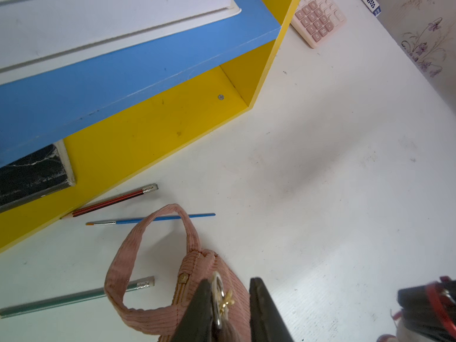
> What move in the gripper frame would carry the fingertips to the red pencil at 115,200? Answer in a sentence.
Using the gripper's own axes, the move from the fingertips to the red pencil at 115,200 is 15 centimetres left, 6 centimetres down and 15 centimetres forward.
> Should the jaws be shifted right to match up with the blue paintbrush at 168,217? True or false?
false
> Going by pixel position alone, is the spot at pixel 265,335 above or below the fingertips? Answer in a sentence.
In the image, the spot at pixel 265,335 is below the fingertips.
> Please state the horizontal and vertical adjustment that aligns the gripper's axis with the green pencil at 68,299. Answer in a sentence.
To line the gripper up with the green pencil at 68,299 in its own frame, it should move 19 centimetres left and 13 centimetres down.
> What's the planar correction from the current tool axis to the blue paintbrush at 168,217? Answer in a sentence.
It's 9 centimetres left and 8 centimetres down in the gripper's frame.
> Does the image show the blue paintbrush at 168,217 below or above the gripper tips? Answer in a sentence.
The blue paintbrush at 168,217 appears above the gripper tips in the image.
